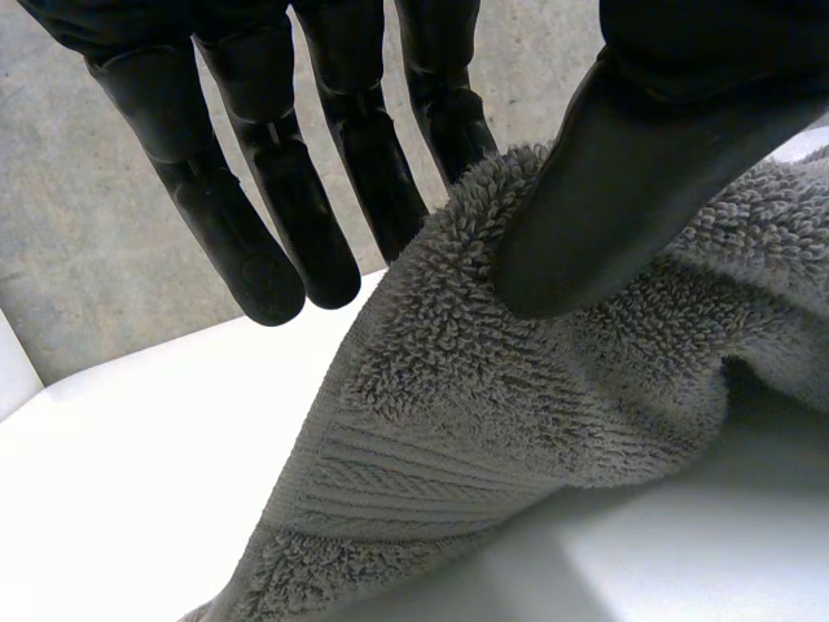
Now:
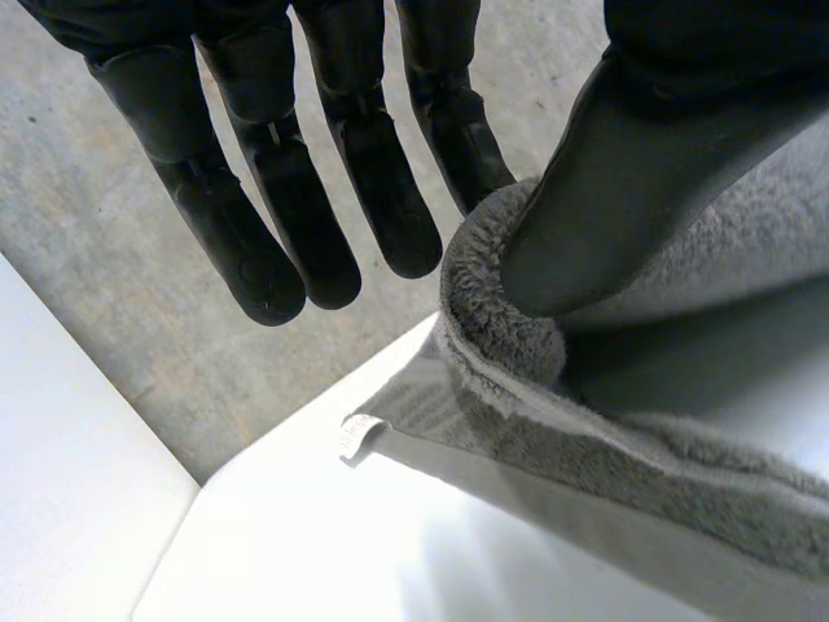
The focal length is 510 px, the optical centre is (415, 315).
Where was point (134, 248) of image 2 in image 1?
[35, 127]
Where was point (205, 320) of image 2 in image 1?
[95, 224]
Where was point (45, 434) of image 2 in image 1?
out of view
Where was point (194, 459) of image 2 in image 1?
[46, 358]
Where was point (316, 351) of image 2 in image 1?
[204, 289]
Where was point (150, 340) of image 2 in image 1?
[30, 226]
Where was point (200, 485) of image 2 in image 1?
[44, 385]
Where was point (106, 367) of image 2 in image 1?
out of view
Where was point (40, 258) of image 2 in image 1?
out of view
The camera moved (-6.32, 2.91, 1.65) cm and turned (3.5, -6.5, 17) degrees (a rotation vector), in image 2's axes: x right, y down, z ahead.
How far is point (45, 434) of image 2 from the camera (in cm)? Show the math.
Same point in image 1: out of view, so can't triangulate
Depth by eye ≈ 47.0 cm
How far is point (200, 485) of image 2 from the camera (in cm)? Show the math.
Same point in image 1: (44, 385)
Lens distortion: small
With the camera's turn undone = (44, 385) rotated by (-3.5, 6.5, -17) degrees = (158, 503)
Disparity in x = 158 − 200 = -42 px
Pixels from centre = 158 − 415 = -257 px
Depth = (focal length × move right − pixels from centre × move ahead) / disparity = (510 × (-6.32) − (-257) × 1.65) / (-42) = (-3223.2 − (-424.05)) / (-42) = -2799.15 / (-42) = 66.6 cm
